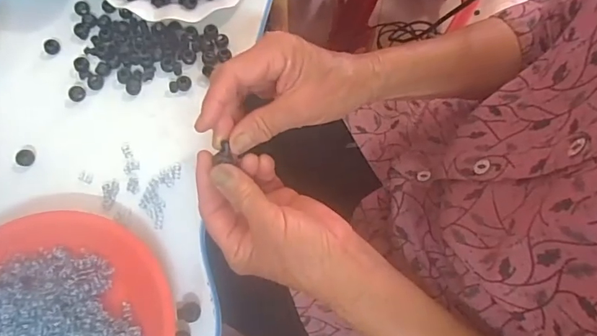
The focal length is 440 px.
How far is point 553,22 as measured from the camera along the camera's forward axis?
0.377 meters

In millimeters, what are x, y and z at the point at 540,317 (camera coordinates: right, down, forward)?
(150, 93, 297)

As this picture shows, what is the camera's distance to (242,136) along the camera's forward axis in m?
0.318

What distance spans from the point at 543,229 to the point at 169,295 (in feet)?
0.923

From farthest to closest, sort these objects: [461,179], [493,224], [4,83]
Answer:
[4,83] > [461,179] > [493,224]

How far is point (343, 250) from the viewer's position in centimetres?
31.9

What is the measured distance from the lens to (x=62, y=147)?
0.404m

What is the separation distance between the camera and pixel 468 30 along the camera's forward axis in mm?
392

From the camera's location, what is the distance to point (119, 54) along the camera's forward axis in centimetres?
43.5

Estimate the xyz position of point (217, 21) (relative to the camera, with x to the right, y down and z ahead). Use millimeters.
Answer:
(-91, -163, 468)

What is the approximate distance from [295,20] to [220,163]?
111.6 cm

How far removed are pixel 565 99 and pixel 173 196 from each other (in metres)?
0.318

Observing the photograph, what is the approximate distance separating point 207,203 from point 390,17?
119.8cm

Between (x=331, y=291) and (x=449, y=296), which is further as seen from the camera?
(x=449, y=296)

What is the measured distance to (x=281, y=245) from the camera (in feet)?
1.004

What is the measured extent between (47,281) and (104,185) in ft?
0.300

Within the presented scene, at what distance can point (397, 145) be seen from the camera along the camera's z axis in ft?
1.621

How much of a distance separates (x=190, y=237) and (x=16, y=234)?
0.144 m

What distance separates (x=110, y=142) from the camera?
1.345 ft

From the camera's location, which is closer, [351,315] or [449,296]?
[351,315]

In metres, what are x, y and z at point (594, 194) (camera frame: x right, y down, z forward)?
(0.153, 0.013, 0.242)

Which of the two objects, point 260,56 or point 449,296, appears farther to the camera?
point 449,296

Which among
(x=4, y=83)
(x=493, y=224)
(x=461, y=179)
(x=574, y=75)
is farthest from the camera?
(x=4, y=83)
